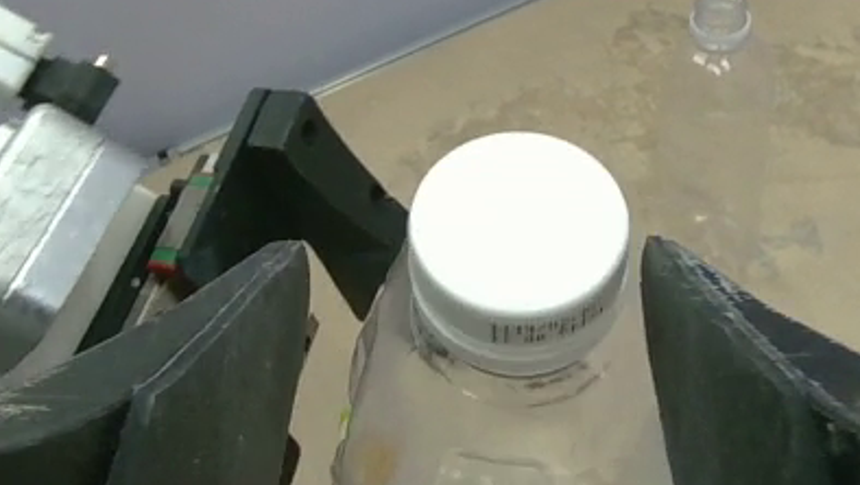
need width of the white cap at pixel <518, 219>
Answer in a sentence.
It measures about 1.4 in.
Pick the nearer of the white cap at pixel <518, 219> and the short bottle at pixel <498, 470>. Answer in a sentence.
The nearer one is the white cap.
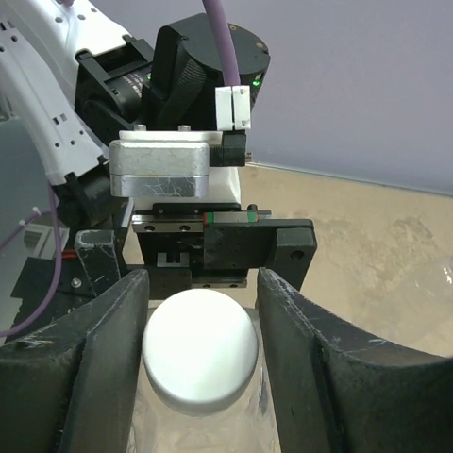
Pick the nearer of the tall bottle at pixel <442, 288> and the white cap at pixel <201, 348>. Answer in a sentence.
The nearer one is the white cap.
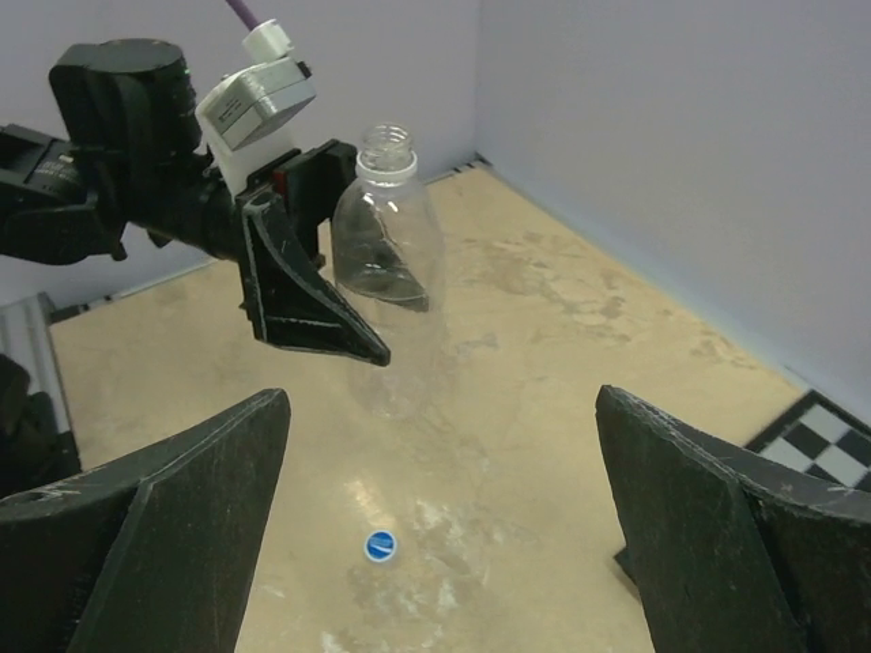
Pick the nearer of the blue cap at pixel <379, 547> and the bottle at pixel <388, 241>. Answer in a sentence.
The nearer one is the bottle.
